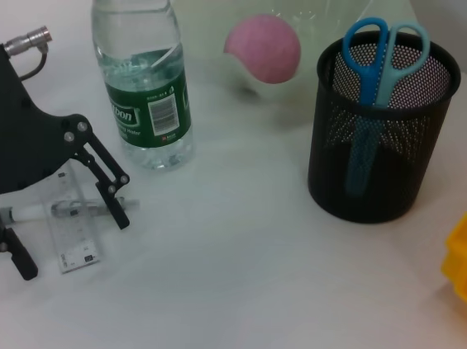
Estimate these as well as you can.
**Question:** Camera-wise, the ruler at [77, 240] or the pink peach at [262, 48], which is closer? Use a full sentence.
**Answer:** Out of the ruler at [77, 240] and the pink peach at [262, 48], closest to the camera is the ruler.

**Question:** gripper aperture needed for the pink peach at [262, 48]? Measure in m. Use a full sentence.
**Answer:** Side to side, the width of the pink peach at [262, 48] is about 0.064 m.

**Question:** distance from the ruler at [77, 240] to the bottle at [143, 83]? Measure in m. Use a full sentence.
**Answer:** As the crow flies, the ruler at [77, 240] to the bottle at [143, 83] is 0.120 m.

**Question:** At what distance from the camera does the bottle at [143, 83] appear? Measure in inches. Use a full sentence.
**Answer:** Seen from the camera, the bottle at [143, 83] lies at a depth of 13.4 in.

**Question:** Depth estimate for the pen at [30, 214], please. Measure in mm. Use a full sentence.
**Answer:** The pen at [30, 214] lies at roughly 380 mm from the camera.

